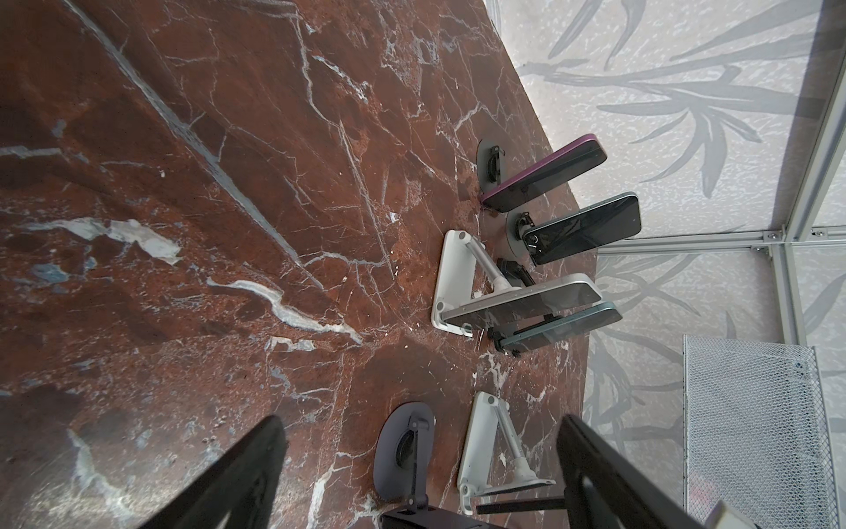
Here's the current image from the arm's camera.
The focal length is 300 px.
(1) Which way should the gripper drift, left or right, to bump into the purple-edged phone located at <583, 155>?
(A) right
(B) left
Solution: (A)
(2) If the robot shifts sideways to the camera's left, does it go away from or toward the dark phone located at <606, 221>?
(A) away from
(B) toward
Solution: (A)
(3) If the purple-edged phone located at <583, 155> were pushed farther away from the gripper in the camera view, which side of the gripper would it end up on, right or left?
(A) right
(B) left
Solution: (A)
